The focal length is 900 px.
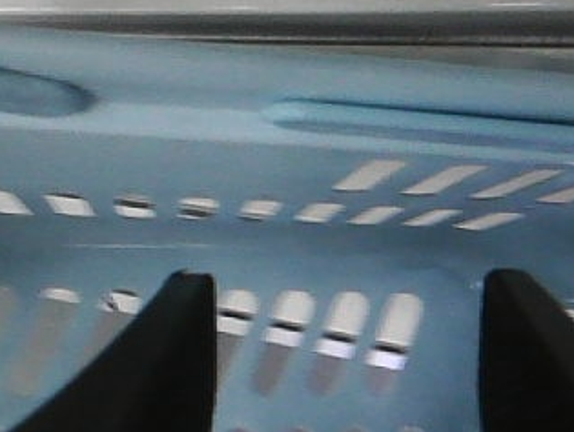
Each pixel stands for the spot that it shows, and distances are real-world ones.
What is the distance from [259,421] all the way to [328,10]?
0.432ft

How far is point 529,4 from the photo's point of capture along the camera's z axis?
190mm

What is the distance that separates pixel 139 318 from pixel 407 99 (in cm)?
6.2

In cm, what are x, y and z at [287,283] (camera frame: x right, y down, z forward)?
(0.0, 2.1, 28.7)

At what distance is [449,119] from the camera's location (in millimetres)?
146

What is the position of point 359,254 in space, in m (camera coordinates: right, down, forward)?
(0.022, 0.012, 0.276)

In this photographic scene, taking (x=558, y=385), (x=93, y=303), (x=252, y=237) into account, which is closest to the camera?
(x=558, y=385)

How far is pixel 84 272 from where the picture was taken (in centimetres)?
30.7

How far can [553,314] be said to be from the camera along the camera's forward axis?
4.03 inches

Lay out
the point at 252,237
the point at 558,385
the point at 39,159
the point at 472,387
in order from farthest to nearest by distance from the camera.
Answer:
the point at 252,237, the point at 472,387, the point at 39,159, the point at 558,385

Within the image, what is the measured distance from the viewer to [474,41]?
0.659 feet

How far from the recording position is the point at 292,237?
281 millimetres

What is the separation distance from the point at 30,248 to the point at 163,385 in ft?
0.754

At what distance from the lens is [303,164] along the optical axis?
188 millimetres

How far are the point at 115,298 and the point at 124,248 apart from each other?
0.65 inches

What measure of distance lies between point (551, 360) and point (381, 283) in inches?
7.26

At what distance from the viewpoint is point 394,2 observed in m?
0.210

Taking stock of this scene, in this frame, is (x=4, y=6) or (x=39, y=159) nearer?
(x=39, y=159)

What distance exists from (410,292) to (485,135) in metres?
0.133

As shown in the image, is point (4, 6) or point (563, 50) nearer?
point (563, 50)

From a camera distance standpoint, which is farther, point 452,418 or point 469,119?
point 452,418

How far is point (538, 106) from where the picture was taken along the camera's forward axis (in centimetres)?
14.2

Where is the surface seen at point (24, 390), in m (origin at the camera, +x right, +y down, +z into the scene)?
(-0.085, 0.056, 0.308)
